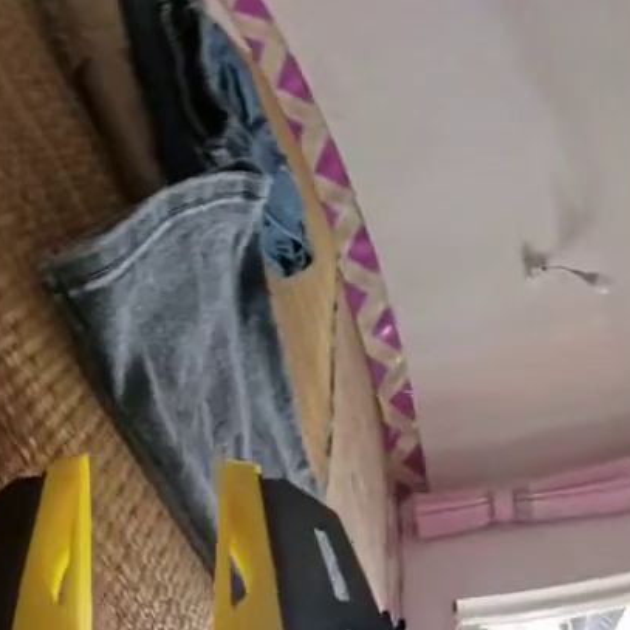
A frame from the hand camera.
Input: Who is nearer to the camera, the surface at <465, 223> or the surface at <144, 132>? Return JSON.
Output: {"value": "surface at <144, 132>"}
Input: The surface at <417, 285> is how far from the camera (cm)? Return JSON.
Output: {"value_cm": 314}
Input: What depth would a depth sensor at the camera report for the surface at <514, 582> (cm)? Return JSON.
Output: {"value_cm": 272}
Input: Based on this photo, what's the distance between the surface at <452, 361> and the surface at <460, 330> (cm)? Return JSON.
Output: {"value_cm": 24}
Input: Estimate the true distance between the surface at <465, 223> and the surface at <144, 132>. (in cm) Return JSON.
Output: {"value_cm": 283}
Input: Give the depth of the surface at <499, 245> relative to the camera. (in cm) Return JSON.
Output: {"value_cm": 298}
Input: Depth reading at the surface at <460, 330> (cm)? Return JSON.
Output: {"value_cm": 322}
Input: How far off is the surface at <452, 361> from whoever took this picture (cm)? Return JSON.
Output: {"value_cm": 330}
